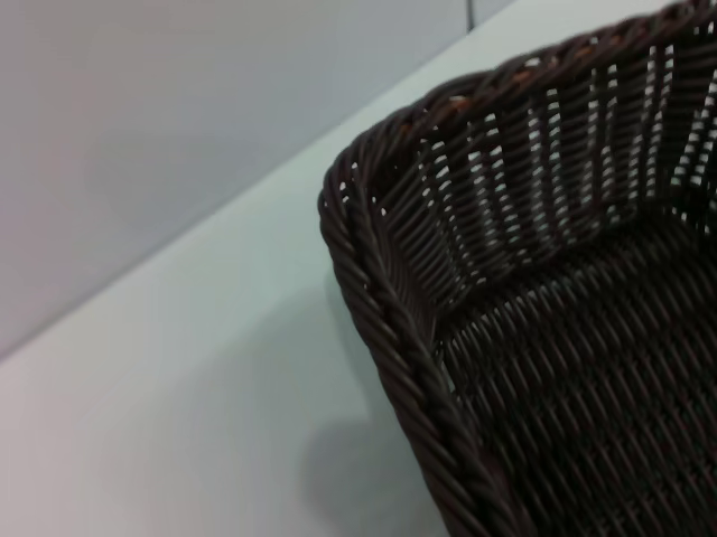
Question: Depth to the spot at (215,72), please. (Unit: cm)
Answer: 43.3 centimeters.

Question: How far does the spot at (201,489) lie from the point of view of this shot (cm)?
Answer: 41.6 centimeters.

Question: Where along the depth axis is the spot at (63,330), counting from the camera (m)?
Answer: 0.499 meters.

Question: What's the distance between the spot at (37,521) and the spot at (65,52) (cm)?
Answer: 28.4 centimeters.

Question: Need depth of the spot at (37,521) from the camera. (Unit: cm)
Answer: 42.9 centimeters.

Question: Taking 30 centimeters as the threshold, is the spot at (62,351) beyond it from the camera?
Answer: Yes.

